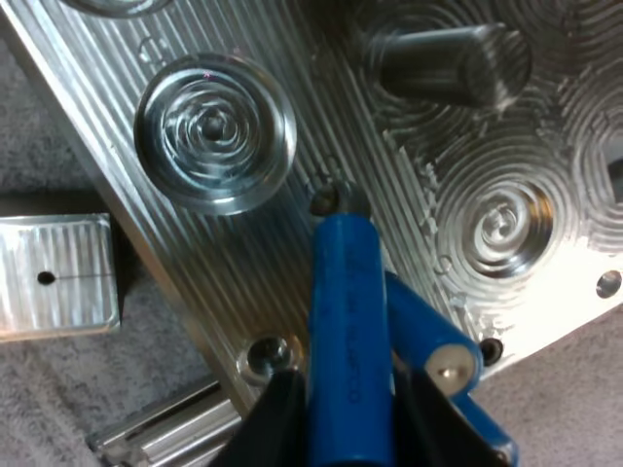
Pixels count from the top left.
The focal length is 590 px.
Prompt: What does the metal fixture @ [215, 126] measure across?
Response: Measured across, the metal fixture @ [215, 126] comes to 4.1 cm.

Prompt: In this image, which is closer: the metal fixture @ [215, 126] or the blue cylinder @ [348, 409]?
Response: Of the metal fixture @ [215, 126] and the blue cylinder @ [348, 409], the one in front from the camera's view is the blue cylinder.

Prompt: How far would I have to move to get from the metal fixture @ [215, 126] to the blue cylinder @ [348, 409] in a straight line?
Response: From the metal fixture @ [215, 126] to the blue cylinder @ [348, 409] it is 9.1 cm.

